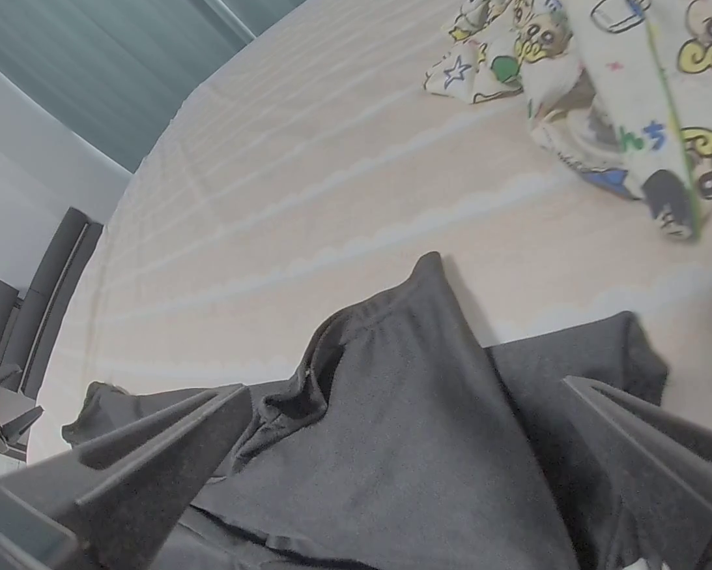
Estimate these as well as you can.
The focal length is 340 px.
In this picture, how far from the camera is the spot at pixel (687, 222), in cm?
Approximately 8.5 centimeters.
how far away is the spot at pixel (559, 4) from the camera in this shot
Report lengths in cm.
Approximately 12.6 centimeters.
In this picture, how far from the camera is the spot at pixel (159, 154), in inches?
Approximately 36.7 inches.
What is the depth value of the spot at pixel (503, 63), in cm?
Approximately 16.5 centimeters.
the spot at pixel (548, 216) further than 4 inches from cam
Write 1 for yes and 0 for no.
1
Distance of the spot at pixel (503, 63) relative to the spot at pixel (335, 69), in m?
Approximately 0.298 meters.
